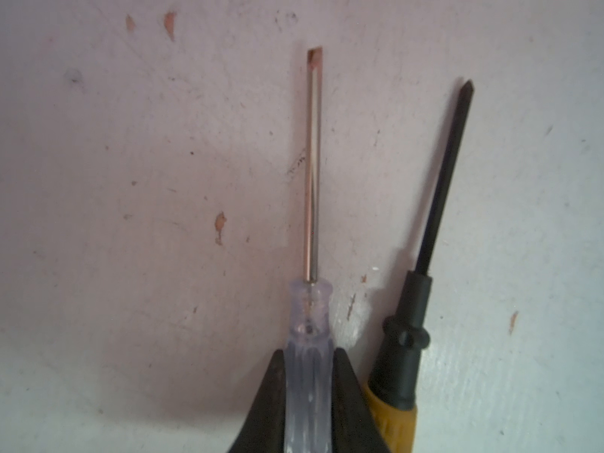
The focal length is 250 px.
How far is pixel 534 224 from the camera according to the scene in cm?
9.9

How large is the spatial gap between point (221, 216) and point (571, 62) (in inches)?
5.48

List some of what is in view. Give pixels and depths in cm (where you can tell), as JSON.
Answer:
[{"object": "clear screwdriver", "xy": [309, 325]}, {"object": "desk", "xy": [96, 235], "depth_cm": 8.8}]

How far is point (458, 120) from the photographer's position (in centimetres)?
8.8

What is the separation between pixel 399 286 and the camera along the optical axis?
9.8 centimetres

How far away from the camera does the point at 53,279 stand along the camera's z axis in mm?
89

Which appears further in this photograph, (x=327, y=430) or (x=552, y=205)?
(x=552, y=205)

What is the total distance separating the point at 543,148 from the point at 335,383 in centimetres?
11.1

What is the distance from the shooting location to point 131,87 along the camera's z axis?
0.083 m

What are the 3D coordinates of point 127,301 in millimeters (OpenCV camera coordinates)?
(-63, 25, 92)

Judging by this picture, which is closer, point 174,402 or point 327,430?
point 327,430

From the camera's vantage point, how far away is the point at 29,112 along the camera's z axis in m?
0.082

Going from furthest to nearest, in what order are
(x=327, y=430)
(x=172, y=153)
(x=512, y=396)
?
(x=512, y=396)
(x=172, y=153)
(x=327, y=430)

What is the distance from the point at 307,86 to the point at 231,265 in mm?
65

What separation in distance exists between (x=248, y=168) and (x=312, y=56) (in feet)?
0.137

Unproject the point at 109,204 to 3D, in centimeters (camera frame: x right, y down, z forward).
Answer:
(-6.6, -0.7, 8.7)

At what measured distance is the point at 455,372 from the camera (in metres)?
0.104

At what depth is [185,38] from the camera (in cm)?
8.3
